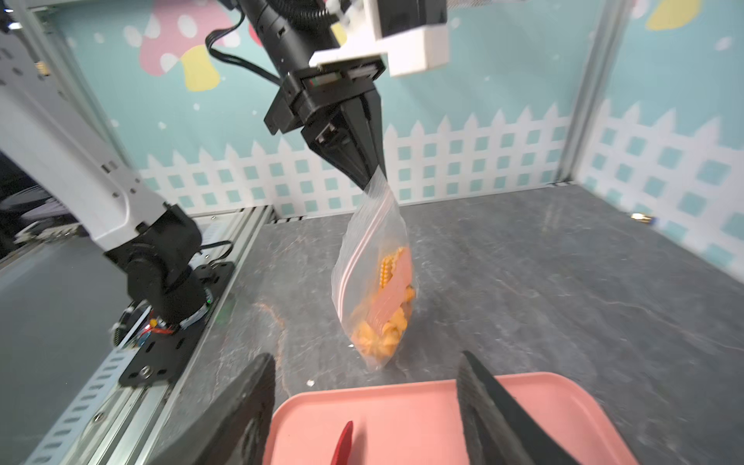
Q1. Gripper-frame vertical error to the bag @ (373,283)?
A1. Down: 49 mm.

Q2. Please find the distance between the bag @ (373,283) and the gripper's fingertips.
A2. About 121 mm.

